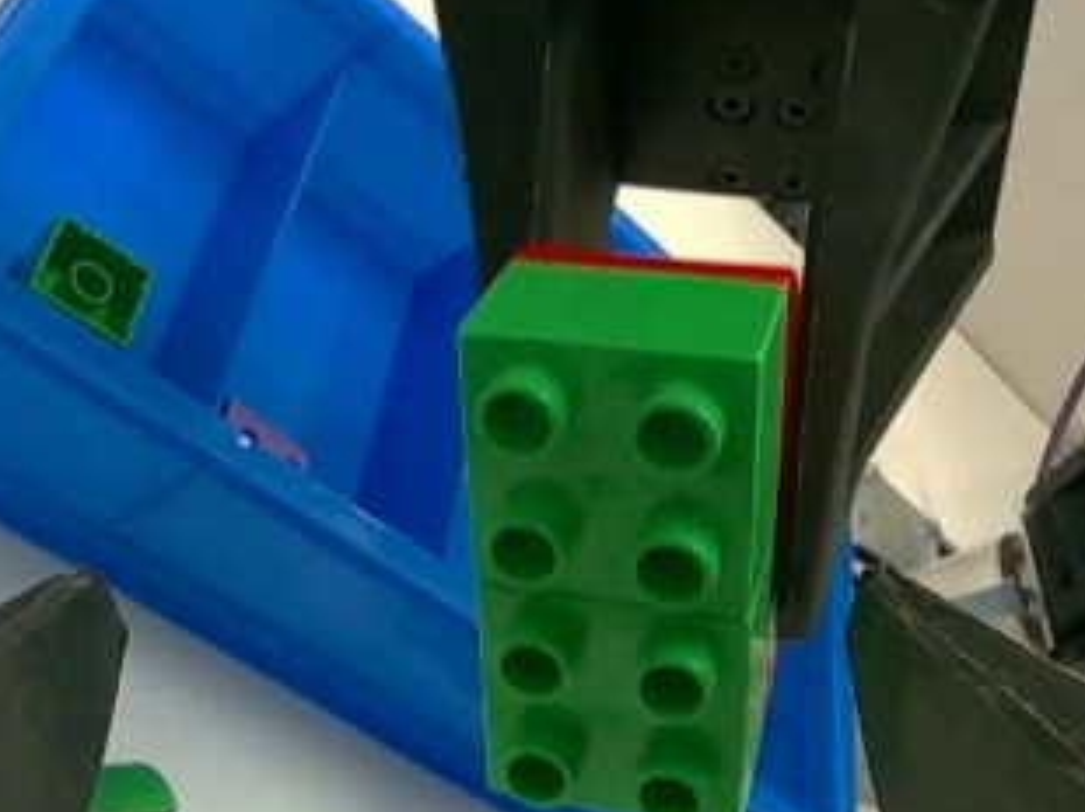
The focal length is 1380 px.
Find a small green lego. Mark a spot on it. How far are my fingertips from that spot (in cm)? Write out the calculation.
Where the fingertips would meet: at (475, 606), depth ≈ 14.9 cm
Small green lego: at (621, 390), depth ≈ 13.7 cm
Forward = object depth - fingertip depth = 13.7 - 14.9 = -1.2 cm
Right of the fingertips ≈ 1.5 cm
Down from the fingertips ≈ -2.3 cm
Distance = √(forward² + right² + down²) = √((-1.2)² + 1.5² + (-2.3)²) = 3.0 cm
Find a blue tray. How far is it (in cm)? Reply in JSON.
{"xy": [194, 85], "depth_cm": 47.1}
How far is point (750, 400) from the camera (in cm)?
13.5
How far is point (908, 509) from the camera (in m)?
0.741
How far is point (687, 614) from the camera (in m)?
0.148
